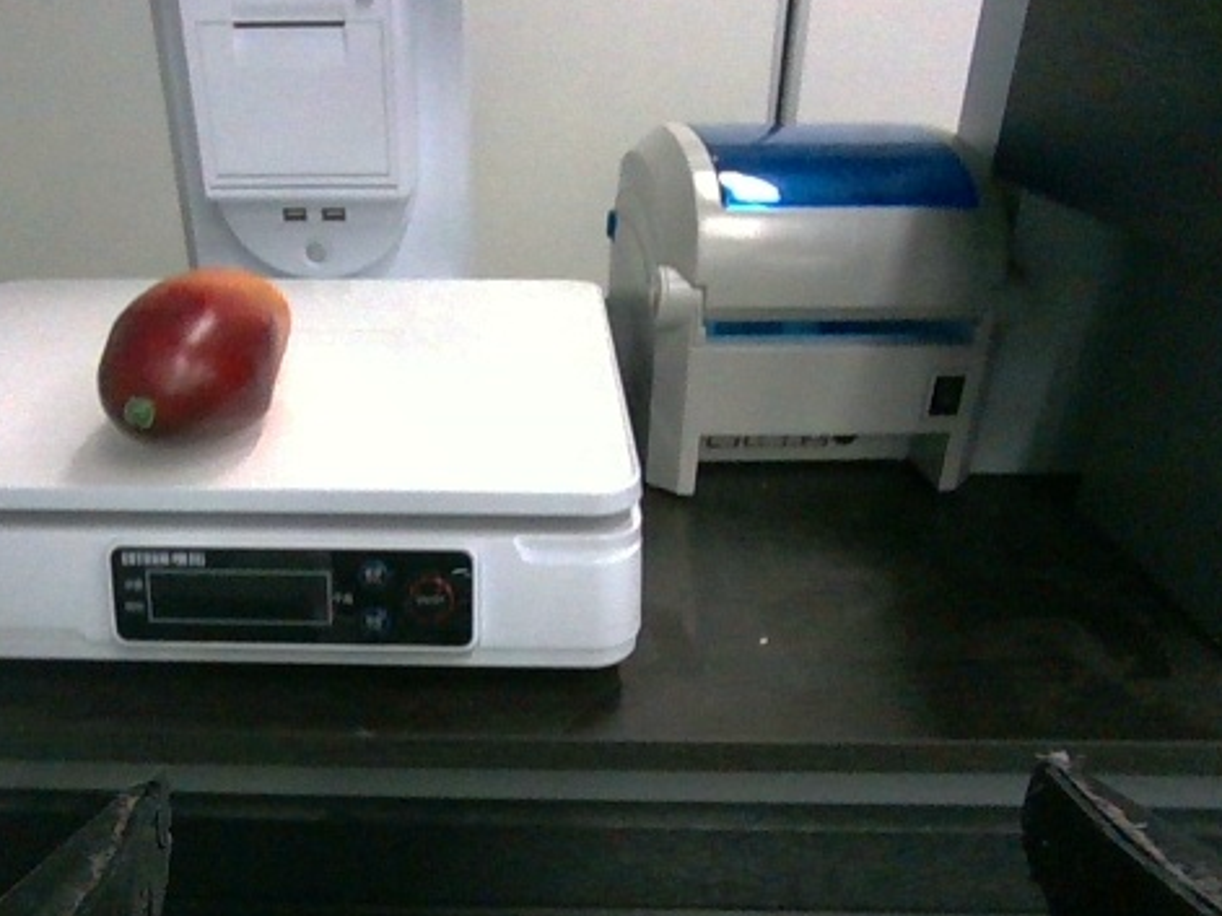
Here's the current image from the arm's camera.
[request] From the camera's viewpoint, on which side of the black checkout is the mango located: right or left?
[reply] Left.
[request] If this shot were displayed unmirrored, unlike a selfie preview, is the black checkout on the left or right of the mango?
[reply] Right.
